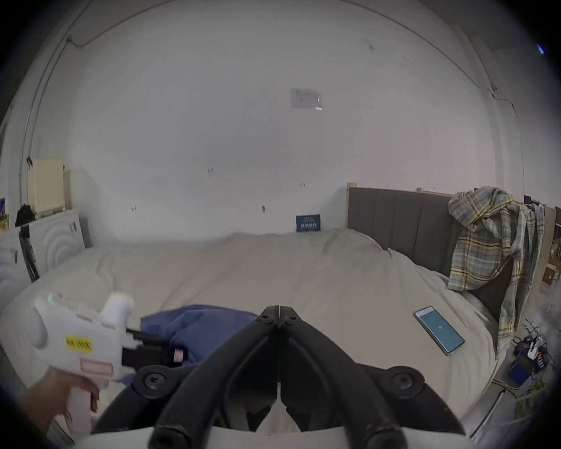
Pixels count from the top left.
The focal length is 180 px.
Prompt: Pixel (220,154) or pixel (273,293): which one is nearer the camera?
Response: pixel (273,293)

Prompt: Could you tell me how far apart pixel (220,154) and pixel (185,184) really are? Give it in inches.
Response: ~12.1 in

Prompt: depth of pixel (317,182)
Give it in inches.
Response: ~47.2 in

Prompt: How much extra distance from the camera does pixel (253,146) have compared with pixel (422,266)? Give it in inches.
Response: ~22.4 in

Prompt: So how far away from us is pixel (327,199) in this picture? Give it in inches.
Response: ~48.4 in

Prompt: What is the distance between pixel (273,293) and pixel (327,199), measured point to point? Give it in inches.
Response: ~34.8 in

